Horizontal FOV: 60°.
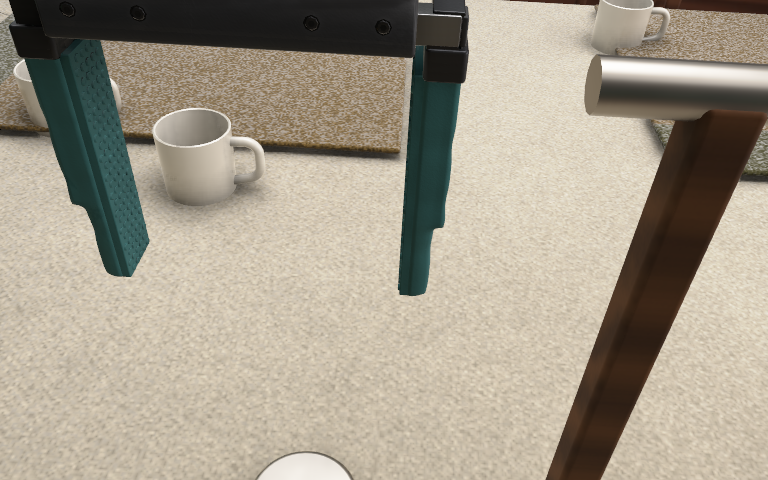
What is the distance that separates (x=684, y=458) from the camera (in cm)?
52.9

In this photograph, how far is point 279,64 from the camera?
3.277 feet

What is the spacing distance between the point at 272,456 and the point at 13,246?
379 mm

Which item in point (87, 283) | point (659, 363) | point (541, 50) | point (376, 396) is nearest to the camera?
point (376, 396)

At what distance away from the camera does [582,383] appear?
365 millimetres

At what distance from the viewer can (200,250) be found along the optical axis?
2.284ft

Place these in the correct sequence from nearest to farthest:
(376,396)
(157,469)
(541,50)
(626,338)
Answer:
(626,338)
(157,469)
(376,396)
(541,50)

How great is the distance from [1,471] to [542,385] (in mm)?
433

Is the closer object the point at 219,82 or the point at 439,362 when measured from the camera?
the point at 439,362

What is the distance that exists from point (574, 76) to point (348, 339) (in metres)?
0.640

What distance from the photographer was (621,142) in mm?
893

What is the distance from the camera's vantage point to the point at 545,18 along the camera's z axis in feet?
3.984

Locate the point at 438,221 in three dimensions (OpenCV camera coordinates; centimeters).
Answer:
(2.0, -0.7, 24.8)

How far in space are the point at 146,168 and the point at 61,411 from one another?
1.145 ft

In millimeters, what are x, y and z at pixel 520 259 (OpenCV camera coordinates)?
(144, 21, 704)

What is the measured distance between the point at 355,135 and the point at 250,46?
65.9cm

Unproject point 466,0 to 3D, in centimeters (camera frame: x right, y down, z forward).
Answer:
(15.7, -45.5, 126.8)

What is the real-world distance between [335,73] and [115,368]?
1.851ft

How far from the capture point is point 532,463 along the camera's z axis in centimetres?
52.0

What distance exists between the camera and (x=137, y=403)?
549mm

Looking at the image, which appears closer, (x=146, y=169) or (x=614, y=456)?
(x=614, y=456)

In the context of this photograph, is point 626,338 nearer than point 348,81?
Yes

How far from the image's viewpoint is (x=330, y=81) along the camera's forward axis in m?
0.963
